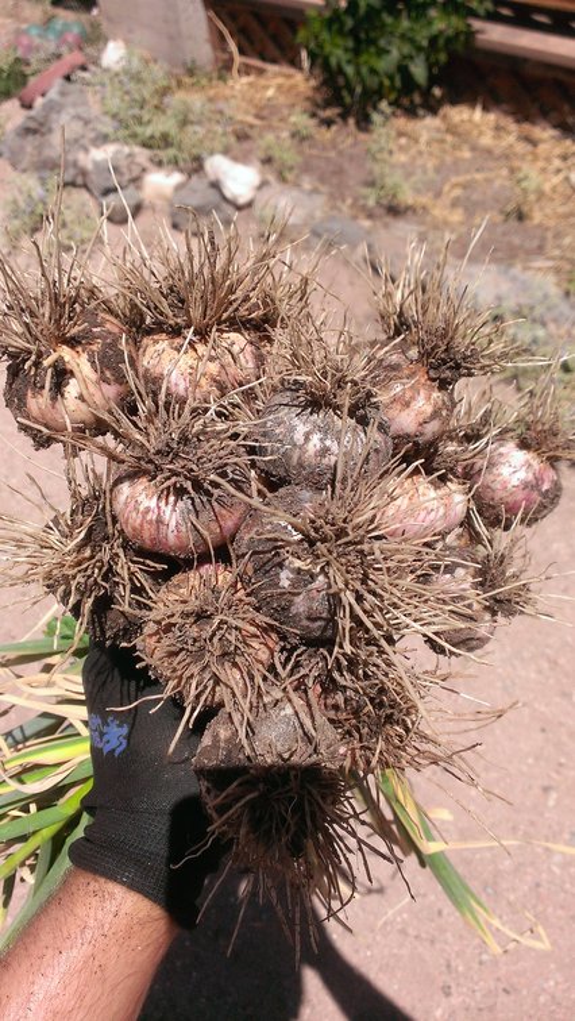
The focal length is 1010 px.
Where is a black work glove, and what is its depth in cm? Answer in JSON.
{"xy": [141, 790], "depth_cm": 57.0}
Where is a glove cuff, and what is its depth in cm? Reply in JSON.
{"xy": [147, 860], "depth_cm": 54.5}
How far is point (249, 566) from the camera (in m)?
0.480
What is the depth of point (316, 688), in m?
0.493
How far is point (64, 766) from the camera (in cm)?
64.2
